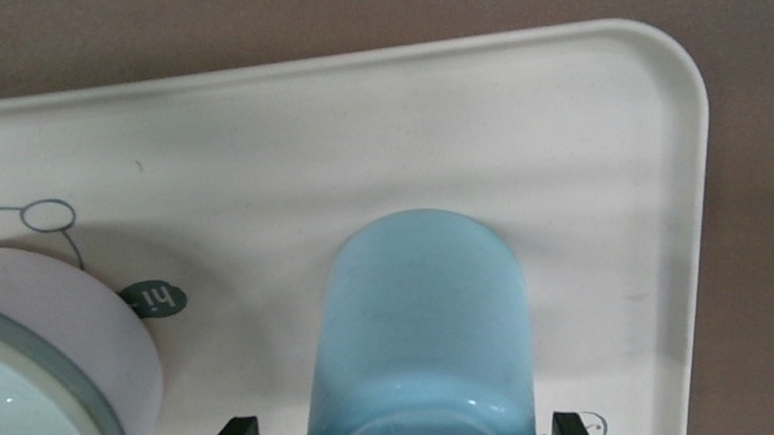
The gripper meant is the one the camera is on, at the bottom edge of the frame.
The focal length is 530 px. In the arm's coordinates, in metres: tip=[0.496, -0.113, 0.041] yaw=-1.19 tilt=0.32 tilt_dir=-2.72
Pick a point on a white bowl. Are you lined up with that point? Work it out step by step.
White bowl: pixel (66, 402)
Spot straight below the gripper: (407, 428)
Offset right in the picture ≈ -0.092 m
Offset up in the picture ≈ 0.023 m
Picture right, in the arm's axes = (cos(yaw), sin(yaw)) = (cos(-1.19), sin(-1.19)) = (0.372, -0.928)
Picture up, in the arm's axes = (-sin(yaw), cos(yaw)) = (0.928, 0.372)
Move = offset right × picture right + offset up × picture up = -0.092 × (0.372, -0.928) + 0.023 × (0.928, 0.372) = (-0.013, 0.094) m
Target = tip + move = (0.496, -0.113) + (-0.013, 0.094) = (0.483, -0.019) m
Length of the move = √((-0.013)² + 0.094²) = 0.095 m
Lined up (within 0.02 m)? 0.095 ≥ 0.02, so no
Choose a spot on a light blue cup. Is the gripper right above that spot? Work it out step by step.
Light blue cup: pixel (419, 377)
Spot straight below the gripper: (407, 428)
Offset right in the picture ≈ 0.006 m
Offset up in the picture ≈ 0.044 m
Picture right, in the arm's axes = (cos(yaw), sin(yaw)) = (cos(-1.19), sin(-1.19)) = (0.372, -0.928)
Picture up, in the arm's axes = (-sin(yaw), cos(yaw)) = (0.928, 0.372)
Move = offset right × picture right + offset up × picture up = 0.006 × (0.372, -0.928) + 0.044 × (0.928, 0.372) = (0.043, 0.011) m
Target = tip + move = (0.496, -0.113) + (0.043, 0.011) = (0.539, -0.102) m
Length of the move = √(0.043² + 0.011²) = 0.044 m
Lined up (within 0.02 m)? 0.044 ≥ 0.02, so no
